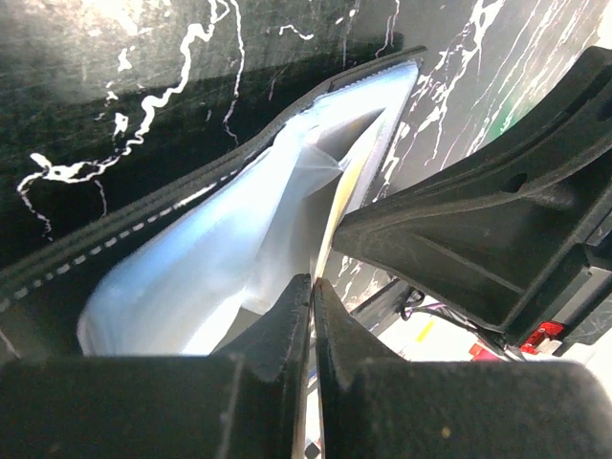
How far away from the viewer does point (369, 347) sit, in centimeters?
Roughly 8.2 cm.

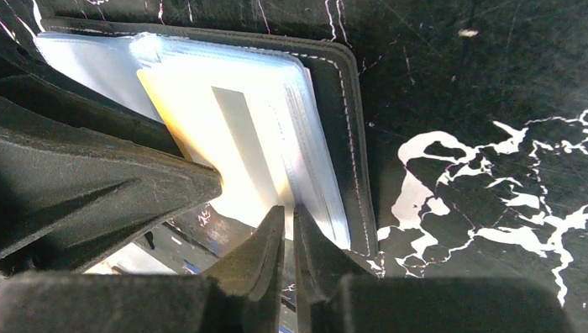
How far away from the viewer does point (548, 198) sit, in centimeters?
Roughly 9.4 cm.

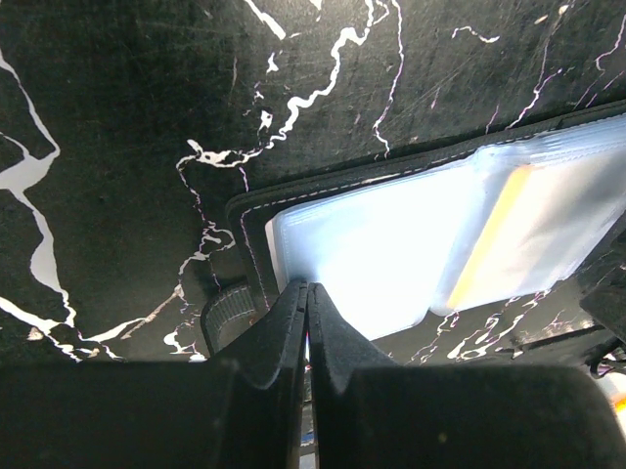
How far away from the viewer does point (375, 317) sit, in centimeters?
Roughly 17.9 cm.

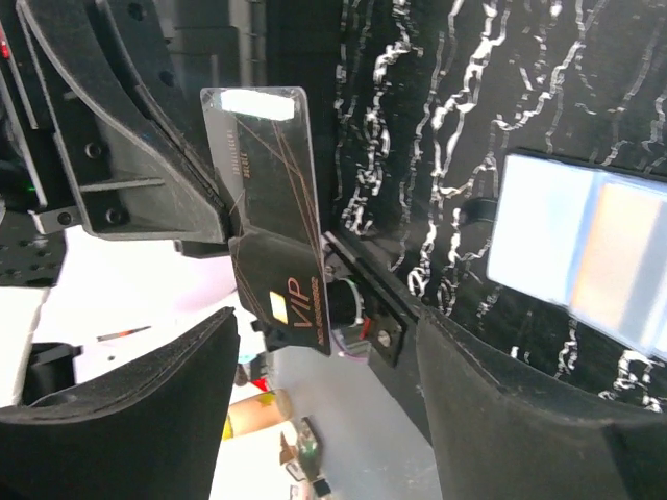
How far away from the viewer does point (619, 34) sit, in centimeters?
Roughly 25.7 cm.

